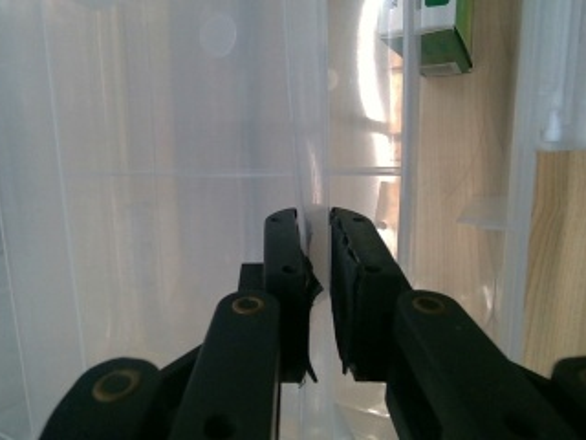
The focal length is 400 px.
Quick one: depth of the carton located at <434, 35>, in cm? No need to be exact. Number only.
15
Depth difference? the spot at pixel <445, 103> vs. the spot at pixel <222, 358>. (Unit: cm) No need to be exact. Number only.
18
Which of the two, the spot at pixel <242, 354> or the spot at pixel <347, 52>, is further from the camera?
spot at pixel <347, 52>
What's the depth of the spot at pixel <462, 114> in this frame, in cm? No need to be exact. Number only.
23
